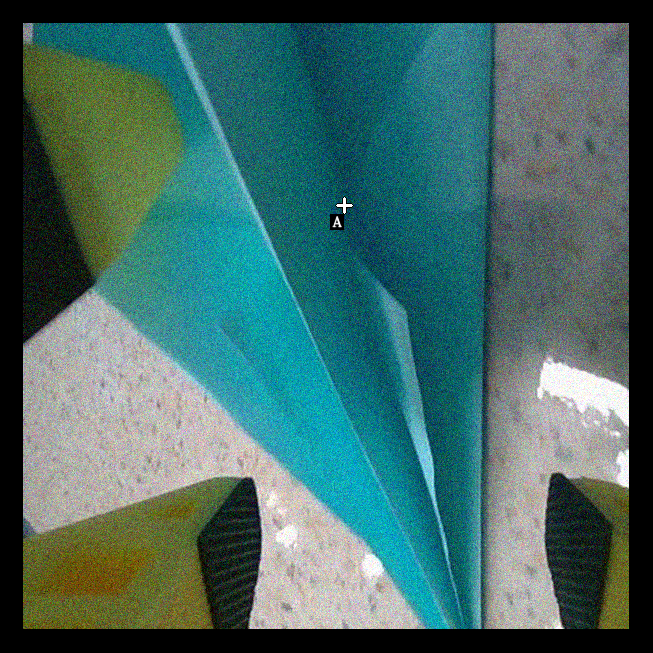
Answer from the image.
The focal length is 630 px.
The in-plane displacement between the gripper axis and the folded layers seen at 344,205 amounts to 1 cm to the left and 3 cm up.
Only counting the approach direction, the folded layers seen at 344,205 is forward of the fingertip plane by 5 cm.
